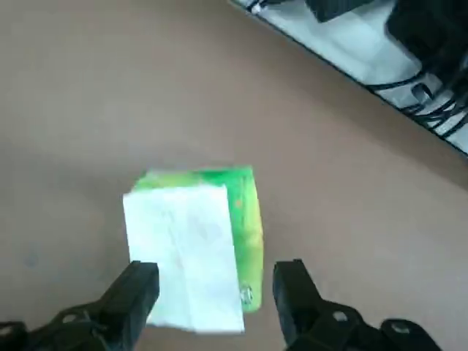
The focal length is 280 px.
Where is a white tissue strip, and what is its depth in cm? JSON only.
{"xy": [179, 230], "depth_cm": 22.2}
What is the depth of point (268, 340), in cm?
31.1
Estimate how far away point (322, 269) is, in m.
0.324
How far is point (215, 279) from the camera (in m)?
0.221
